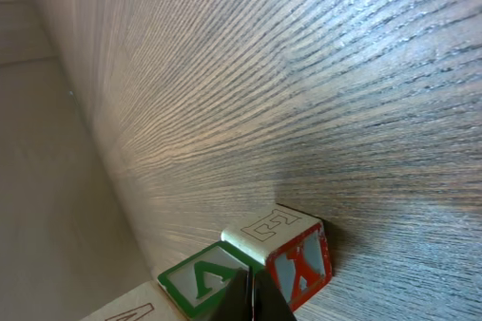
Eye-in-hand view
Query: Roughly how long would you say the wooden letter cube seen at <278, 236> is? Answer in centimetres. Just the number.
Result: 4
